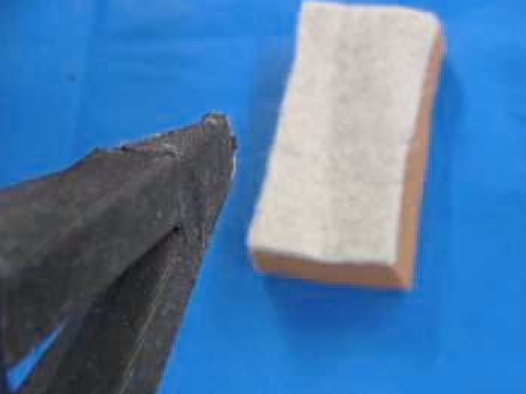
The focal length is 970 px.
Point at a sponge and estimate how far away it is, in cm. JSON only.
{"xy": [346, 143], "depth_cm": 34.8}
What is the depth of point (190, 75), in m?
0.405
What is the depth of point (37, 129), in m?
0.402
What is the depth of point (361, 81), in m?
0.359
